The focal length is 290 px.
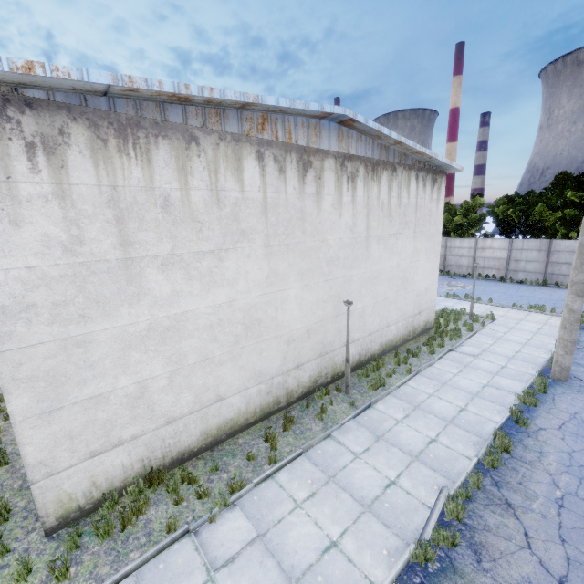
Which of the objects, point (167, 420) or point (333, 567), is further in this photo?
point (167, 420)

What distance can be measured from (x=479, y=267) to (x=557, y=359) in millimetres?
20626

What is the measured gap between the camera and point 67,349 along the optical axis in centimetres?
552

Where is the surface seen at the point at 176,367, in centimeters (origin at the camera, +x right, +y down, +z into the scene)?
(-274, 179, 694)

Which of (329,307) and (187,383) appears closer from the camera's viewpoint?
(187,383)

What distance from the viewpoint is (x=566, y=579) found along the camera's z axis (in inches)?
190

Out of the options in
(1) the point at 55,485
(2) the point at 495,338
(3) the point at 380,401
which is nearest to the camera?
(1) the point at 55,485

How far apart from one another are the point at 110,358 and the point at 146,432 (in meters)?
2.05

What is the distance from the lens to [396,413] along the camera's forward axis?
9.08 meters

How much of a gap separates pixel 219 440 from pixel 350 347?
5704mm

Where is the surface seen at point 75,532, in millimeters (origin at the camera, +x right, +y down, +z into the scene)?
(-4355, 4831, 5867)

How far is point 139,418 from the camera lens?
21.5ft

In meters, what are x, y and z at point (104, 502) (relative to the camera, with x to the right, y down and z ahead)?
(-4.06, 4.56, 6.32)

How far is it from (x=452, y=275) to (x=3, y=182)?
32359 millimetres

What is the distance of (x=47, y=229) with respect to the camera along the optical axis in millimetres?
5070

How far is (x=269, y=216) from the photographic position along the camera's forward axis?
7957mm

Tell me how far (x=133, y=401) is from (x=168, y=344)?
1405 mm

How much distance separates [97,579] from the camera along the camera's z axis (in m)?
5.06

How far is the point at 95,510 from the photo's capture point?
6.28m

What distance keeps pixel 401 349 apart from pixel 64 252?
12.8 m

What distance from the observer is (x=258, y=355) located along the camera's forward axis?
8461 millimetres

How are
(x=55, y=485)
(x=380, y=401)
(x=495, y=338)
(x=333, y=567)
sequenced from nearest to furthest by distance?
(x=333, y=567), (x=55, y=485), (x=380, y=401), (x=495, y=338)

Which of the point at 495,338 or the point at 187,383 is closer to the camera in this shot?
the point at 187,383
